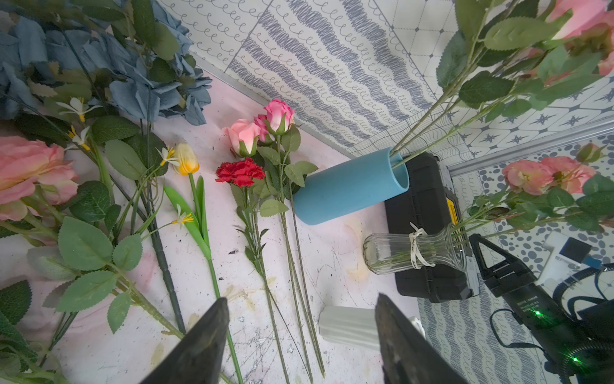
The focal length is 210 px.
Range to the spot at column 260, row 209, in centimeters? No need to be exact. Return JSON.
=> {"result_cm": 37}
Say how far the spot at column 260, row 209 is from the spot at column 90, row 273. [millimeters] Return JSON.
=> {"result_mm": 214}
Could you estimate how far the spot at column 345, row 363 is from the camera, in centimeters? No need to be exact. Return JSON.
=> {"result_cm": 45}
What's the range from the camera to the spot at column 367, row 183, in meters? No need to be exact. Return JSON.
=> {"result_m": 0.34}
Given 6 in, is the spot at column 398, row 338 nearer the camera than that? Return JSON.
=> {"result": true}
